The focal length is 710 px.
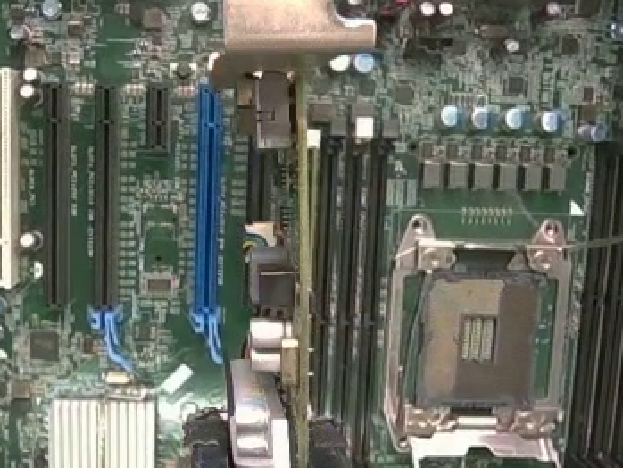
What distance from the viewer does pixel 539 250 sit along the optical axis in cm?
30.4

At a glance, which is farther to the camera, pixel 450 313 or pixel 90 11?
pixel 450 313

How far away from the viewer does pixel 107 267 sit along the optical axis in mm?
278

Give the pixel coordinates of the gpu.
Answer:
(270, 327)

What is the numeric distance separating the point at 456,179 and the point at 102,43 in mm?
151

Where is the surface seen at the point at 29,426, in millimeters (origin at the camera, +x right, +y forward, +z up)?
(-119, 284, -81)

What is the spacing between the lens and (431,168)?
0.948 feet

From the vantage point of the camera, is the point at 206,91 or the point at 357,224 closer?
the point at 206,91

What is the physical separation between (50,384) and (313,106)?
0.518ft

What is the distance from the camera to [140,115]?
275 millimetres

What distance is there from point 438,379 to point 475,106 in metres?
0.12

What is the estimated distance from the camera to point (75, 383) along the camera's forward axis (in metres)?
0.28

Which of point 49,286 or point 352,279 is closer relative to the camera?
point 49,286

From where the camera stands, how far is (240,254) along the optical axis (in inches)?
11.28

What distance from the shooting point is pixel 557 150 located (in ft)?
0.99

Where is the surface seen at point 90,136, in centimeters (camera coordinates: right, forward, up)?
(-8.9, 27.3, 3.9)

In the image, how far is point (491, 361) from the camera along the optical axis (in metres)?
0.31

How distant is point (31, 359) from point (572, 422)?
0.23 metres

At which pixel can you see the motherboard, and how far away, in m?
[134, 254], 0.282 m
